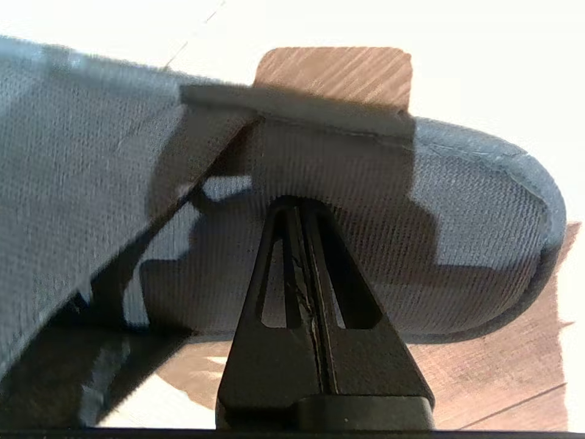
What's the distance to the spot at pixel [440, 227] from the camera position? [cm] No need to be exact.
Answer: About 13 cm.
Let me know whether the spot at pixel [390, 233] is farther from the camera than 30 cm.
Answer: Nope.
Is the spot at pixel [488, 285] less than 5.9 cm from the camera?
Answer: Nope.
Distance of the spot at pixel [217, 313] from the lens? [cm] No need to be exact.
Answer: About 15 cm.
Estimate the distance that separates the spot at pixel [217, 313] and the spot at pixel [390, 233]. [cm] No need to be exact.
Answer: About 7 cm.
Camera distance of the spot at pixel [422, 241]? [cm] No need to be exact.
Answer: About 14 cm.
